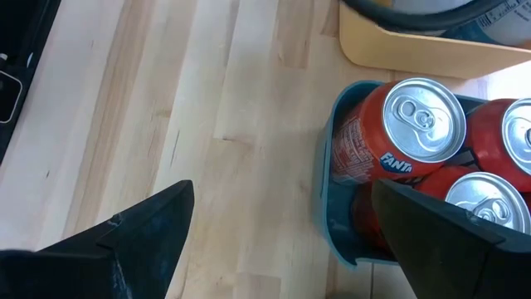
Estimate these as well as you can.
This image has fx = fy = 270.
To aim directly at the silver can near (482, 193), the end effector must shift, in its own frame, down.
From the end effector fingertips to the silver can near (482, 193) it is 12.6 cm.
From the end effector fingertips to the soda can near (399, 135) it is 9.0 cm.
